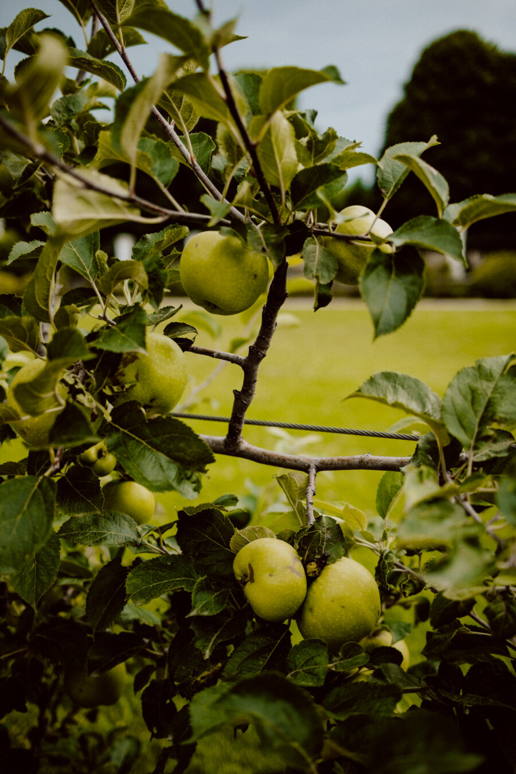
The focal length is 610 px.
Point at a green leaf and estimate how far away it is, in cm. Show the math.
Pixel: (92, 204)
Edges: (53, 202), (160, 218)
Span in the image = √((160 - 53)² + (218 - 202)²) = 108 px
Real span ≈ 6.3 cm
Distance from the camera = focal length × real span / span in the image = 610 × 6.3 / 108 = 35.6 cm
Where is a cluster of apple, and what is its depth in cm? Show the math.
Pixel: (318, 602)
Edges: (234, 559), (406, 647)
Span in the image = √((406 - 234)² + (647 - 559)²) = 193 px
Real span ≈ 14.9 cm
Distance from the camera = focal length × real span / span in the image = 610 × 14.9 / 193 = 47.1 cm
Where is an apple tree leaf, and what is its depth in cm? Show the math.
Pixel: (38, 572)
Edges: (22, 599), (58, 538)
Span in the image = √((58 - 22)² + (599 - 538)²) = 71 px
Real span ≈ 5.5 cm
Distance from the camera = focal length × real span / span in the image = 610 × 5.5 / 71 = 47.3 cm
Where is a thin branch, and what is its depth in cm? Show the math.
Pixel: (303, 461)
Edges: (199, 437), (404, 466)
Span in the image = √((404 - 199)² + (466 - 437)²) = 207 px
Real span ≈ 20.3 cm
Distance from the camera = focal length × real span / span in the image = 610 × 20.3 / 207 = 59.8 cm
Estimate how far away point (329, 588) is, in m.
0.48
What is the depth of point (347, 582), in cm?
48.1
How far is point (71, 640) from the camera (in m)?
0.64
